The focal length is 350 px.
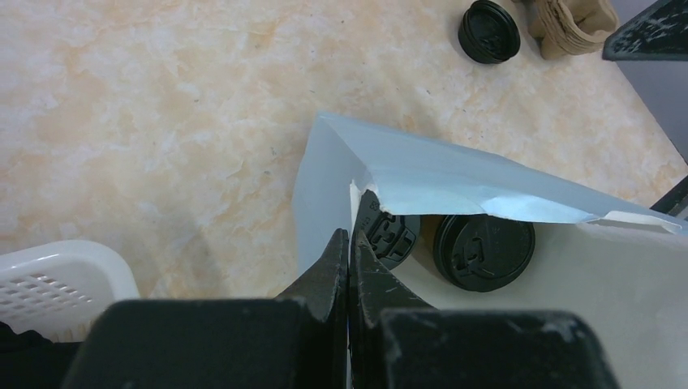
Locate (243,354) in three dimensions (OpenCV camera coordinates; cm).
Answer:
(-0.9, 1.4, 3.0)

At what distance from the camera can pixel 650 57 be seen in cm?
18.9

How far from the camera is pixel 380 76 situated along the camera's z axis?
451 millimetres

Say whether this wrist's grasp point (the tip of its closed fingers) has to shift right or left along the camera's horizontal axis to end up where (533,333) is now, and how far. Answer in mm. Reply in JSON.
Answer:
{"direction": "right", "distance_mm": 17}

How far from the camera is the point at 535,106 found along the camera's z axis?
51.4 centimetres

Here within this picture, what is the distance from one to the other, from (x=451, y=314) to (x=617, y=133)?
670 mm

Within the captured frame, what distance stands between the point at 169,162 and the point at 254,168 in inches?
3.26

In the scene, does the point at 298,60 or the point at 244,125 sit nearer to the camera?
the point at 244,125

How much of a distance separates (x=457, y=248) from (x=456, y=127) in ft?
0.757

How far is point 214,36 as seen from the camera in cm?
40.3

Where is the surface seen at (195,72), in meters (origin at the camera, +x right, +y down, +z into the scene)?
(-0.171, -0.135, 0.384)

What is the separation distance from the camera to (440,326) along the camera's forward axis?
0.032m

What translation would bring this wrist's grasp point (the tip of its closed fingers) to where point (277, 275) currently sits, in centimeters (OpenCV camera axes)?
(-7.3, 6.2, 20.2)

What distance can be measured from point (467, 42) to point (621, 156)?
303mm

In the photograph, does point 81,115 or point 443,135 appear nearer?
point 81,115

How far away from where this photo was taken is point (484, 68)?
1.661 feet

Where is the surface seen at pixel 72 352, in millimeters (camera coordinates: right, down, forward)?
(-198, 113, 247)

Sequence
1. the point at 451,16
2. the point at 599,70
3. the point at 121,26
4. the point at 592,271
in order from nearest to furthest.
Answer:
the point at 592,271 < the point at 121,26 < the point at 451,16 < the point at 599,70

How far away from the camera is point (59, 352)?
24.2cm

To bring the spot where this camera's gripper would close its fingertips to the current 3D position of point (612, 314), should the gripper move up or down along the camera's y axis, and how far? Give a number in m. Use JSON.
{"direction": "down", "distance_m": 0.057}

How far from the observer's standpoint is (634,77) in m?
0.603

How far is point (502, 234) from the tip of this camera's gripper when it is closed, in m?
0.183

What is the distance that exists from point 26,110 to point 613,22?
73.1 cm

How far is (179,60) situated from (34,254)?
0.824 feet

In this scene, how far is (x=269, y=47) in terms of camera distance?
41.8 cm

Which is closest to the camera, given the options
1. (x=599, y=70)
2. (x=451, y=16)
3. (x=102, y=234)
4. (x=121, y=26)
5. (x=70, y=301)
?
(x=70, y=301)
